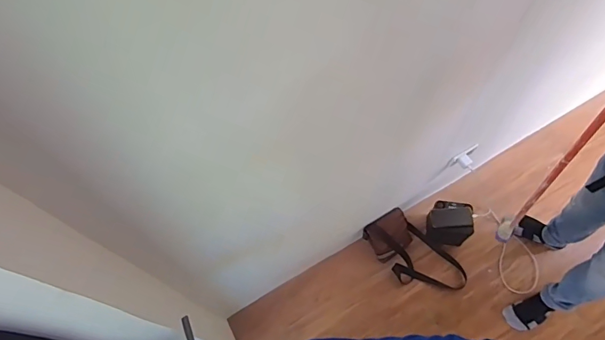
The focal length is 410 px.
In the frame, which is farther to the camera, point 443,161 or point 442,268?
point 442,268

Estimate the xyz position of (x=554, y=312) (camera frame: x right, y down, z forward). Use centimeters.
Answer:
(102.3, 57.7, 166.7)

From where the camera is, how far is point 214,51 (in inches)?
30.34

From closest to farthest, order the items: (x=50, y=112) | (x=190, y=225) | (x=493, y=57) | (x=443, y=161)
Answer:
(x=50, y=112)
(x=190, y=225)
(x=493, y=57)
(x=443, y=161)

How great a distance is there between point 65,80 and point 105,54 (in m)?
0.07

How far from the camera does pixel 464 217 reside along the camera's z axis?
1700mm

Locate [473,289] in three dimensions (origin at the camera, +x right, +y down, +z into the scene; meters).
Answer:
(0.723, 0.504, 1.738)

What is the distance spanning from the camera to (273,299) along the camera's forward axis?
172.1cm

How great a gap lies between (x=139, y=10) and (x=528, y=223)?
5.924 ft

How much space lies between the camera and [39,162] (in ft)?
2.05

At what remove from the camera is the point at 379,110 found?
3.064 ft

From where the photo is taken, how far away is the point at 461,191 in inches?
79.38

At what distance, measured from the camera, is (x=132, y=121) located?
2.401 ft

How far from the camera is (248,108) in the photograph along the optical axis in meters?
0.85

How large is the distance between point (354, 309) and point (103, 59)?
4.746ft

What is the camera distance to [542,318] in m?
1.64

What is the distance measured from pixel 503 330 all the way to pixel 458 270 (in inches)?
10.98

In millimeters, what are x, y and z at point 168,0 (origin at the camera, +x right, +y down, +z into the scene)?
(-215, -271, 662)

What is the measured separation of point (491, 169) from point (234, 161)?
63.89 inches

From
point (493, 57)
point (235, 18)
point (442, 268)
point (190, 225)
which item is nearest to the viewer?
point (235, 18)

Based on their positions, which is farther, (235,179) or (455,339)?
(235,179)

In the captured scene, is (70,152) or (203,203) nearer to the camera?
(70,152)

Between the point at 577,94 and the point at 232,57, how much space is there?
2.00 meters
